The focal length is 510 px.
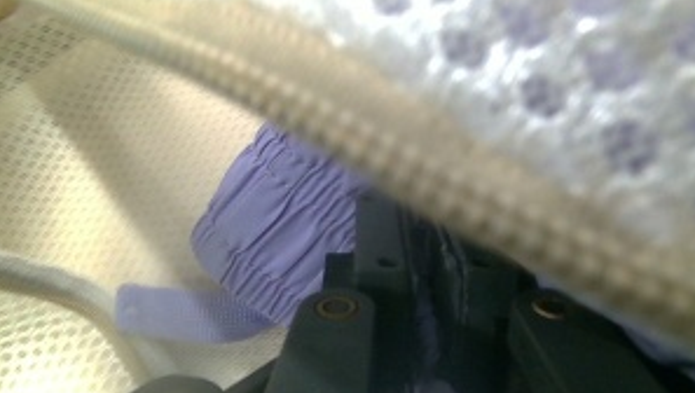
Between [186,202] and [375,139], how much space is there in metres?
0.09

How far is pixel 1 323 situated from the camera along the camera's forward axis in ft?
0.35

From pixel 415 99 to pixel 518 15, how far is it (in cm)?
1.7

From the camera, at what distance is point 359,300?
73mm

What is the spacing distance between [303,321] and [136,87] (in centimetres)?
11.8

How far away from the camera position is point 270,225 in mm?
114

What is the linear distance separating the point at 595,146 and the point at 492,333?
0.03m

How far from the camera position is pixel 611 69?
58 millimetres

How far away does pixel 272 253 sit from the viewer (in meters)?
0.11

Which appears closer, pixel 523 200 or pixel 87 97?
pixel 523 200

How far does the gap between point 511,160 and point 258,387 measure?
43mm

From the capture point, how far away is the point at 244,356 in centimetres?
10.4

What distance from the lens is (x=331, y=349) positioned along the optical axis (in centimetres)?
6.3

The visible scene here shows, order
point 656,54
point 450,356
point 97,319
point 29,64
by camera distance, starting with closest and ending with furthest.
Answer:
1. point 656,54
2. point 450,356
3. point 97,319
4. point 29,64

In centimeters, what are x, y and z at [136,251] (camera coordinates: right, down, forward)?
(-5.4, 1.4, 13.3)

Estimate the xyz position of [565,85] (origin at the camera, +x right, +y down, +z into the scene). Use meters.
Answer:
(0.026, -0.013, 0.060)

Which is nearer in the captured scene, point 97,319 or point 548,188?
point 548,188

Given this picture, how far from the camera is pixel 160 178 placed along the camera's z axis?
0.15 m

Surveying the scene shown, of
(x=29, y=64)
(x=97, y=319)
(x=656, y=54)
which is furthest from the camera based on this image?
(x=29, y=64)

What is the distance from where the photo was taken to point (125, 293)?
0.12 metres

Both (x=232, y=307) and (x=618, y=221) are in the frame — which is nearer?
(x=618, y=221)

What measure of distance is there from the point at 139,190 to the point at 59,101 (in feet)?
0.12

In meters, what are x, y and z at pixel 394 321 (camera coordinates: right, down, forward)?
(0.007, 0.019, 0.077)
